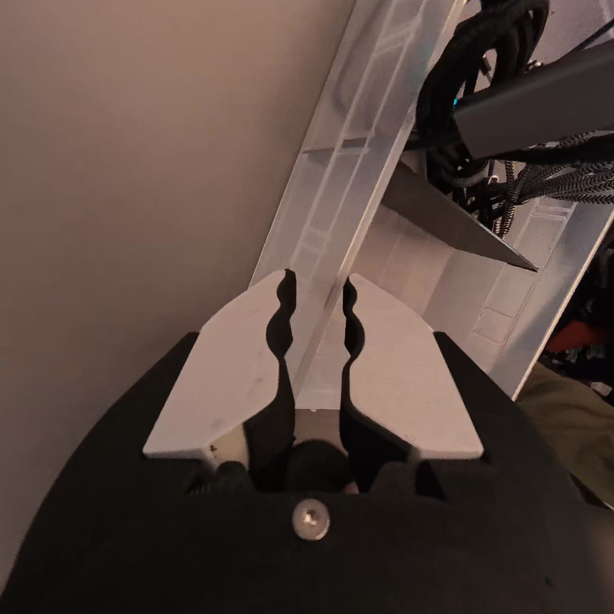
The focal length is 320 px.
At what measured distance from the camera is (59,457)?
0.640ft

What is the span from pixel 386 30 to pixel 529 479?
0.184 metres

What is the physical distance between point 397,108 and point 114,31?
12.6cm

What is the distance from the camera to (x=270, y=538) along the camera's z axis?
0.049 metres

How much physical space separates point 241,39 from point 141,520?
7.92 inches

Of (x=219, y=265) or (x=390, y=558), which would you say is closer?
(x=390, y=558)

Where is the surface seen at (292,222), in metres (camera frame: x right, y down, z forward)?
(-0.007, -0.047, 0.174)

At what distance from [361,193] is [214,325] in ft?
0.260

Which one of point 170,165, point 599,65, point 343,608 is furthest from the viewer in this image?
point 170,165

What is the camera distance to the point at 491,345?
29.7 cm

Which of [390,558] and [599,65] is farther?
[599,65]

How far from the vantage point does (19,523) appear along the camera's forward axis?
19.8 cm

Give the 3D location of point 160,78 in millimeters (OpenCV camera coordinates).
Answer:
(-69, -109, 151)

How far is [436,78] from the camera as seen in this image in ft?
0.387

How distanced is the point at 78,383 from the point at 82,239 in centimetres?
8.1

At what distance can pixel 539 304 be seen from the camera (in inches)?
10.60

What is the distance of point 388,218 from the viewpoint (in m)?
0.243

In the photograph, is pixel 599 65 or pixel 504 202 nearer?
pixel 599 65

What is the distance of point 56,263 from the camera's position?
160mm

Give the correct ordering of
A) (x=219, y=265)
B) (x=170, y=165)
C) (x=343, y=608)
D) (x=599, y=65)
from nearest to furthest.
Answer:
(x=343, y=608), (x=599, y=65), (x=170, y=165), (x=219, y=265)

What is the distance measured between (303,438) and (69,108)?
27.6cm

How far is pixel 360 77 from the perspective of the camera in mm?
158

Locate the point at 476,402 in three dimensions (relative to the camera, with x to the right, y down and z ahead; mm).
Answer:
(39, 22, 72)
